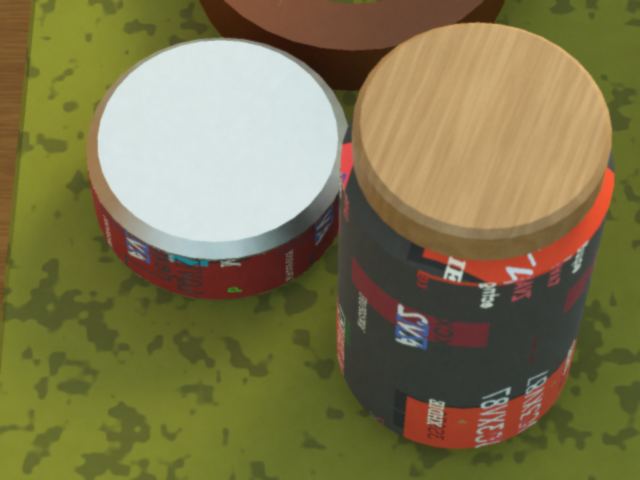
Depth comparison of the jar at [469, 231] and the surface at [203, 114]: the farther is the surface at [203, 114].
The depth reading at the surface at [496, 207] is 0.530 m.
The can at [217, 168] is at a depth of 0.650 m.
